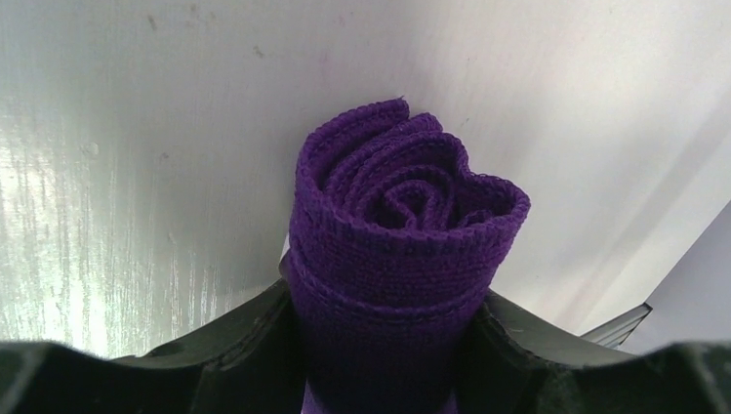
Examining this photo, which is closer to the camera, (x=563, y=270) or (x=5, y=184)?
(x=5, y=184)

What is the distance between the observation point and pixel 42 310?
10.3 centimetres

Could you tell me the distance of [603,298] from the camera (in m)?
0.419

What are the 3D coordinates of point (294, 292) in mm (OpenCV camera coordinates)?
(-17, 20, 102)

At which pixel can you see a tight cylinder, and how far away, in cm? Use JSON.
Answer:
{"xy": [396, 264], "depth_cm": 8.2}

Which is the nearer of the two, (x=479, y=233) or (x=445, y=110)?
(x=479, y=233)

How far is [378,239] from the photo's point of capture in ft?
0.262

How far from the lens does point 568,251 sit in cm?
27.5

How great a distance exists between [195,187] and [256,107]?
0.025 m

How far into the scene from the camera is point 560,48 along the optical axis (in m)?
0.147

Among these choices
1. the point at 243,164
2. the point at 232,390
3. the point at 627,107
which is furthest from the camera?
the point at 627,107

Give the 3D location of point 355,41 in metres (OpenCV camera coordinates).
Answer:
(-0.002, -0.041, 0.105)

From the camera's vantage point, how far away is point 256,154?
4.29 inches

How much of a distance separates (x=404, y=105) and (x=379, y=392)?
0.258 ft

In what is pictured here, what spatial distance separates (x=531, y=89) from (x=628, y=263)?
31.5 centimetres

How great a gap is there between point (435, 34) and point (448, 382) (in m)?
0.094

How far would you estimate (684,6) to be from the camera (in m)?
0.174

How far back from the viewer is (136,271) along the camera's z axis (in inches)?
4.36
